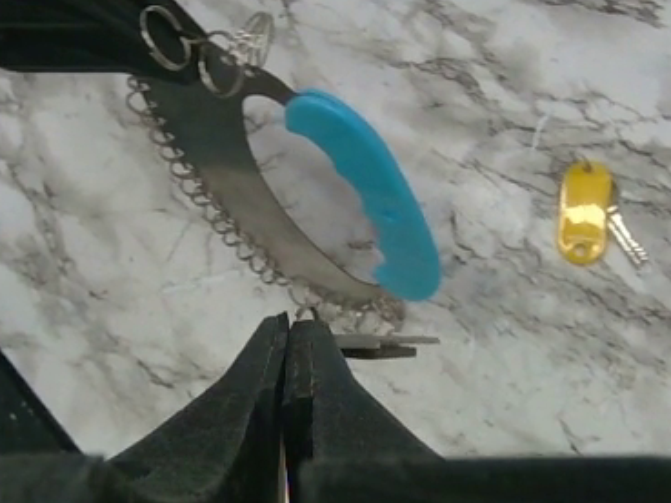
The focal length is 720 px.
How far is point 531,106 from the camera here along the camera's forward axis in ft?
1.179

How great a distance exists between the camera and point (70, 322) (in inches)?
17.79

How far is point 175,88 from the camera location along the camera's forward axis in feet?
0.879

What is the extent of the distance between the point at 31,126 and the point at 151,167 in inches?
4.62

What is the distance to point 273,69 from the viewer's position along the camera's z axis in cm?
42.6

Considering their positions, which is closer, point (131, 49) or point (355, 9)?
point (131, 49)

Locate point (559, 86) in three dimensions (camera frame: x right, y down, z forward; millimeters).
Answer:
(111, -82, 356)

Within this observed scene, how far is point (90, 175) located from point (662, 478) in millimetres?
474

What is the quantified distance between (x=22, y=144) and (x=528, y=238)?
0.356m

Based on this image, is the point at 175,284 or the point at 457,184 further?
the point at 175,284

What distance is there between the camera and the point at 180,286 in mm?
423

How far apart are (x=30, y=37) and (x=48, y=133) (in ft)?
0.829

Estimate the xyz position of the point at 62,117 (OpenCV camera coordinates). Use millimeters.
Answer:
(-188, -93, 489)

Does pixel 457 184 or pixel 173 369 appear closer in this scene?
pixel 457 184

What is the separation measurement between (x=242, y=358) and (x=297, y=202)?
29.0 centimetres

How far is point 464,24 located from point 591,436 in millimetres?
218

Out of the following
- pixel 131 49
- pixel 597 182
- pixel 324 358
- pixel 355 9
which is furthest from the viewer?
pixel 355 9

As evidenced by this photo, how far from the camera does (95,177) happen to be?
0.466 meters

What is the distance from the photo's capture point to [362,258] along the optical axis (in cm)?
38.0

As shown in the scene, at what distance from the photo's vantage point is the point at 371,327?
371 mm

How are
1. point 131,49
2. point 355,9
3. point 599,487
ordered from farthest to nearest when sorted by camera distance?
point 355,9
point 131,49
point 599,487

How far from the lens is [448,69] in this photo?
381mm

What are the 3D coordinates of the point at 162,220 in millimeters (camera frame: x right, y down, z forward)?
(-106, -19, 438)
